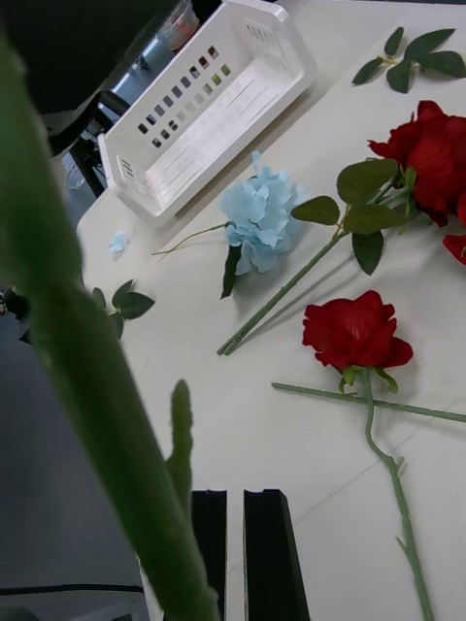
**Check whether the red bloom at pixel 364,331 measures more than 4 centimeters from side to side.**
Yes.

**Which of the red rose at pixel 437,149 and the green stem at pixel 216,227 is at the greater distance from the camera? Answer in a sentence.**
Of the red rose at pixel 437,149 and the green stem at pixel 216,227, the one farther from the camera is the green stem.

